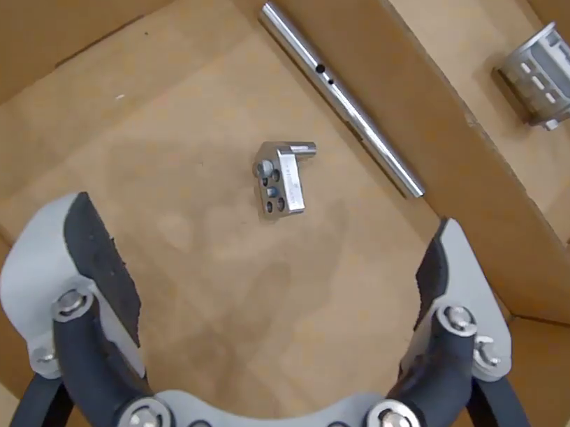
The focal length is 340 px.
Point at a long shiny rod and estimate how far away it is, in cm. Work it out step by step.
Pixel: (341, 96)
Edges: (263, 5), (420, 197)
Size in the image = √((420 − 263)² + (197 − 5)²) = 248 px
Physical size ≈ 15.1 cm
Distance = focal length × physical size ÷ size in the image = 340 × 15.1 ÷ 248 = 20.7 cm
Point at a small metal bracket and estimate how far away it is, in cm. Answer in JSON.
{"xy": [285, 177], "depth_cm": 17.3}
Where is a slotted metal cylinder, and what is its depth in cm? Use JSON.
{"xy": [551, 78], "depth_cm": 21.8}
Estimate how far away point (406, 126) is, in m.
0.20
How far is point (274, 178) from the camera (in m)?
0.18
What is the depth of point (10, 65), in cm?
14.9
